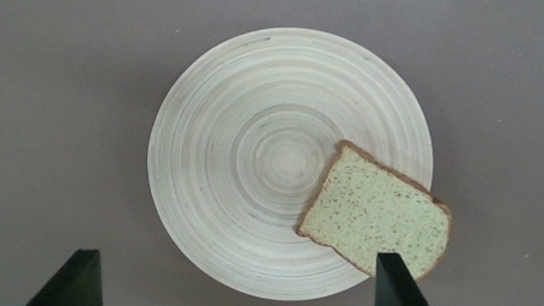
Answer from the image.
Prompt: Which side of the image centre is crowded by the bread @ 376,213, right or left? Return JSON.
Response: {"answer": "right"}

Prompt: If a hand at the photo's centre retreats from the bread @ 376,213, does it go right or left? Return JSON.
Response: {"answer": "left"}

